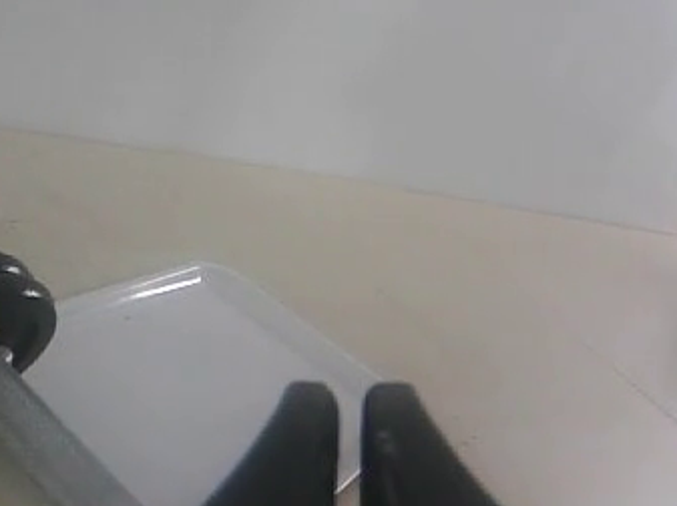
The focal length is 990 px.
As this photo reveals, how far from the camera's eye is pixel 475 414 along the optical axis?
29.04 inches

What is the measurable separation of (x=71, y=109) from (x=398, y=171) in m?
0.44

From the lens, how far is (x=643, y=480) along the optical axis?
771mm

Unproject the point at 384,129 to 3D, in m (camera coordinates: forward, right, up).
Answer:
(1.094, 0.051, 0.138)

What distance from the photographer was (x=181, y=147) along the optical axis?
36.46 inches

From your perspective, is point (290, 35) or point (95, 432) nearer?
point (95, 432)

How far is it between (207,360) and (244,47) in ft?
1.22

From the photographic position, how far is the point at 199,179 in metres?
0.90

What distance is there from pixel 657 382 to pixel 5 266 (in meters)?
0.72

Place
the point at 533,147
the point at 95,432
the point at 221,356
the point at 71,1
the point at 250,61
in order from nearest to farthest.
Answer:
the point at 95,432 → the point at 221,356 → the point at 71,1 → the point at 250,61 → the point at 533,147

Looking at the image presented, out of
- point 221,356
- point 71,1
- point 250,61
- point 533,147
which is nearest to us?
point 221,356

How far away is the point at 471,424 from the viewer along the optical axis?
2.366 feet

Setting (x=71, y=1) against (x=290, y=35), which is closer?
(x=71, y=1)

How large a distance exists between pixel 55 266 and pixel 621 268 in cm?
88.2

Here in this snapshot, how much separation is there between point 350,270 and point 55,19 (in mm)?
321

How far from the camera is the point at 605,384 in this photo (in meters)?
0.92

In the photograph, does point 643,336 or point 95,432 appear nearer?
point 95,432

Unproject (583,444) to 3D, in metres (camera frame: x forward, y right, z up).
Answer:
(0.777, 0.193, -0.150)

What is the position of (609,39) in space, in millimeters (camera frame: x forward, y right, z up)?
(1258, 349, 275)

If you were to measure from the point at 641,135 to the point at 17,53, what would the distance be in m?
0.98

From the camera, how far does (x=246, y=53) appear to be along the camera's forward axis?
0.90m

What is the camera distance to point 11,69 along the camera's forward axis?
0.77 metres

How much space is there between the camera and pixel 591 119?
135.1 centimetres
